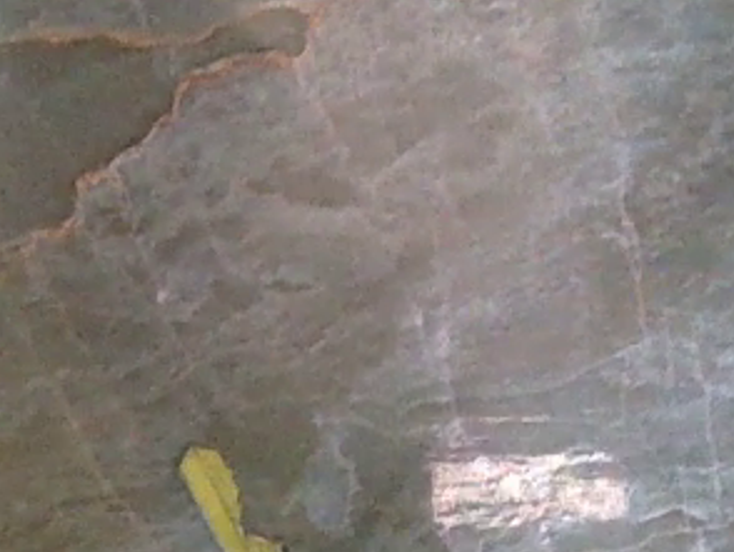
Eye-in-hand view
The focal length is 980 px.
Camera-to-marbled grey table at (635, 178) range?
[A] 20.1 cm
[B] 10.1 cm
[B]
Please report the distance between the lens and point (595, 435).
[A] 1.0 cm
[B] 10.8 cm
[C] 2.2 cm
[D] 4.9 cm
[B]
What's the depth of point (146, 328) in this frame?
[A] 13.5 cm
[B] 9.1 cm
[B]
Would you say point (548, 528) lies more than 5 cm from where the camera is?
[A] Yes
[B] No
[A]
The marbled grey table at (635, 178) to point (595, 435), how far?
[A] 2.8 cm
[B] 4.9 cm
[A]
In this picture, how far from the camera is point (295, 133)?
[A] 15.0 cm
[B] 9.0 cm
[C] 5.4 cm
[B]
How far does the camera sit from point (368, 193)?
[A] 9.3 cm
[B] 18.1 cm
[A]
